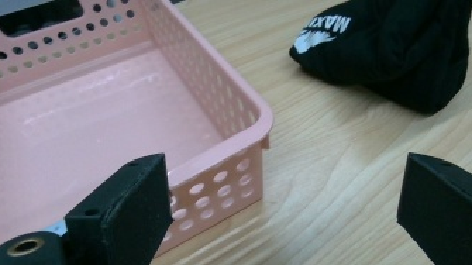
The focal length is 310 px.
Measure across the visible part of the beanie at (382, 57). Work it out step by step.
Real span ≈ 14.9 cm
Endpoints: (292, 57), (468, 57)
Span in pixels = 468 - 292 = 176 px
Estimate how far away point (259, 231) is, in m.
0.21
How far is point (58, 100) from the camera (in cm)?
31.5
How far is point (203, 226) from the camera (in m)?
0.21
